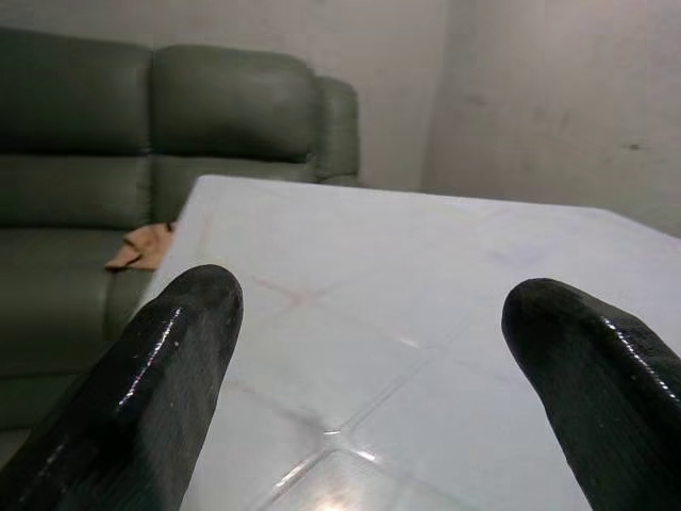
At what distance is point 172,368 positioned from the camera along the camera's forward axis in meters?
0.065

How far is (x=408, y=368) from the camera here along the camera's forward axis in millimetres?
303

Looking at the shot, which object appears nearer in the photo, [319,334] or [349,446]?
[349,446]

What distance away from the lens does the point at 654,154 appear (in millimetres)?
869

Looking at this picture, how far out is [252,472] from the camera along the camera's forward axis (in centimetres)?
21.3

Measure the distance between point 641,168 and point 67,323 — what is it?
120.9 cm

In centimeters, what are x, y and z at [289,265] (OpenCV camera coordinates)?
(-5.6, 1.5, 43.3)

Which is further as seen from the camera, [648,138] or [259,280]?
[648,138]

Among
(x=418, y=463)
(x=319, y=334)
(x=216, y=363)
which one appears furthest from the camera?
(x=319, y=334)

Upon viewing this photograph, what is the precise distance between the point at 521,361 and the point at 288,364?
21.8 centimetres

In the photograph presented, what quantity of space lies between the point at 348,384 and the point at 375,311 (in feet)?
0.327

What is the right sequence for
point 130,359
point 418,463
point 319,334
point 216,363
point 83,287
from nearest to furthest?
point 130,359
point 216,363
point 418,463
point 319,334
point 83,287

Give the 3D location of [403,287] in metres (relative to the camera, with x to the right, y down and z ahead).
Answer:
(0.056, 0.036, 0.418)

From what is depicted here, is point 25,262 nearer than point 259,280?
No

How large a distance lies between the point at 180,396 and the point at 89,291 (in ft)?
3.109

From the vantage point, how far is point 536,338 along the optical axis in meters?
0.088

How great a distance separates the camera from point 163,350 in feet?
0.213

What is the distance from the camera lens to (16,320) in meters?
0.833

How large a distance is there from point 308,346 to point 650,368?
0.871ft

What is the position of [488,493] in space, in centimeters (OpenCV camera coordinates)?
(7.3, 12.3, 21.7)

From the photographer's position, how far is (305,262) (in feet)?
1.462

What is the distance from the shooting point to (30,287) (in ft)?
2.816
